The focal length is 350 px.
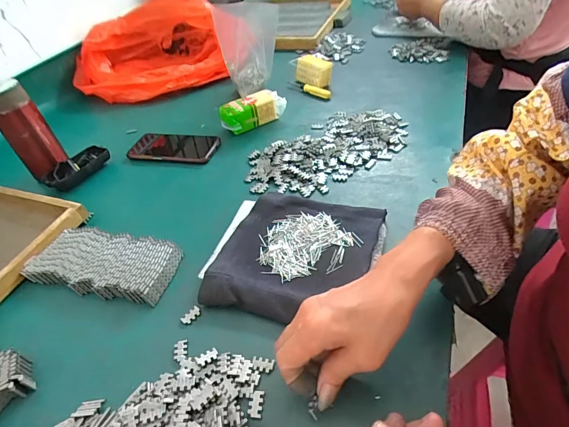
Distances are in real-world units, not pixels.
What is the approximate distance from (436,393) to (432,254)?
124 mm

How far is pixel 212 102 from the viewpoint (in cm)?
73.7

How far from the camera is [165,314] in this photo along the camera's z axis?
0.39 metres

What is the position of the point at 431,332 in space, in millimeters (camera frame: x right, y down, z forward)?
(140, 114, 330)

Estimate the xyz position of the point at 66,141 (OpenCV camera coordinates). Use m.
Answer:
(-0.489, -0.161, 0.777)

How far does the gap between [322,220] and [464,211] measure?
7.03 inches

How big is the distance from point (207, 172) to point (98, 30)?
537 mm

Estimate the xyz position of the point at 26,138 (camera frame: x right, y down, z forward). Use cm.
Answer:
(-41.8, -12.1, 56.1)

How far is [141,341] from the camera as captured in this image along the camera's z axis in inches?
14.59

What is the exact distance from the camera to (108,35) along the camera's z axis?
856 millimetres

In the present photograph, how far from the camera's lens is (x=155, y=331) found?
376mm

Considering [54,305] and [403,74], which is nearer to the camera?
[54,305]

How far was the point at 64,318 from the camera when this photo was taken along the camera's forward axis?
40.2cm

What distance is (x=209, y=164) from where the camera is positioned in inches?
23.18

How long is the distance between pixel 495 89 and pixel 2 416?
101.0cm

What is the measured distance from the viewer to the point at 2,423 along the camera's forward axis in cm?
32.9

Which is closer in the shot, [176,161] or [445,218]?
[445,218]

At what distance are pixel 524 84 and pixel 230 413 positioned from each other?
0.89 meters

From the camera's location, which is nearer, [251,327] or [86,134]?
[251,327]

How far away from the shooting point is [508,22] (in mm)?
652

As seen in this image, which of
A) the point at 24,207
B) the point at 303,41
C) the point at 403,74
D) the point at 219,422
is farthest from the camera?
the point at 303,41

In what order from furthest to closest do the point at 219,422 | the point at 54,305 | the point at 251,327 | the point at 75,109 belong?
1. the point at 75,109
2. the point at 54,305
3. the point at 251,327
4. the point at 219,422

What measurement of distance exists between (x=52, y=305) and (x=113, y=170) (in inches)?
10.62
